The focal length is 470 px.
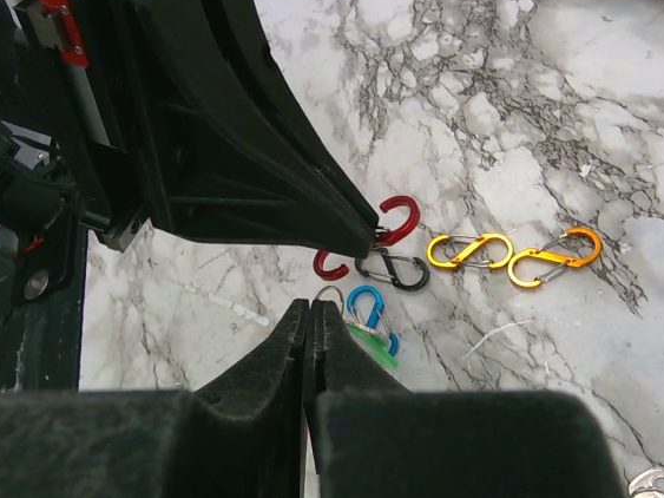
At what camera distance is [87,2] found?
10.5 centimetres

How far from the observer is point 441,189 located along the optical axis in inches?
12.30

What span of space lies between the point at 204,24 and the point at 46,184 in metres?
0.410

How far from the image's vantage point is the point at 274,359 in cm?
9.3

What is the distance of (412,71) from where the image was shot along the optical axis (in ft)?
1.228

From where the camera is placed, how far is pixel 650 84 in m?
0.285

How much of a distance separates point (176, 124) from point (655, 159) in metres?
0.261

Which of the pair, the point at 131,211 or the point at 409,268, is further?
the point at 409,268

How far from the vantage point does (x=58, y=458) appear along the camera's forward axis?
0.102 ft

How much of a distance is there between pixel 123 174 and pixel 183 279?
0.222 metres

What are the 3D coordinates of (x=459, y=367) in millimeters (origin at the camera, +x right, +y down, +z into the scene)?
(70, 65, 255)

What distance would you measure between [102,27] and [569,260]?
0.787 feet

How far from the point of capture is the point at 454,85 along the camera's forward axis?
1.147ft

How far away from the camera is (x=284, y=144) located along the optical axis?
0.157 metres

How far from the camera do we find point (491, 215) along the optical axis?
289mm

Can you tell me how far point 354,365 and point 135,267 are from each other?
0.359 m

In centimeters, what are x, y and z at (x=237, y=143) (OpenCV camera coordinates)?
(-2.9, -3.2, 14.3)

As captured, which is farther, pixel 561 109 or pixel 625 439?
pixel 561 109

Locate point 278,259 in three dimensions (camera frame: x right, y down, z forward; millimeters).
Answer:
(-39, 7, 342)

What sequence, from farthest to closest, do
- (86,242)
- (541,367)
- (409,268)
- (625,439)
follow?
(86,242)
(409,268)
(541,367)
(625,439)

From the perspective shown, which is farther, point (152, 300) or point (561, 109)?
point (152, 300)

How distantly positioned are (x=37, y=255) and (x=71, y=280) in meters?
0.066

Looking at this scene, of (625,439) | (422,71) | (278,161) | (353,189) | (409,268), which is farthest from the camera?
(422,71)
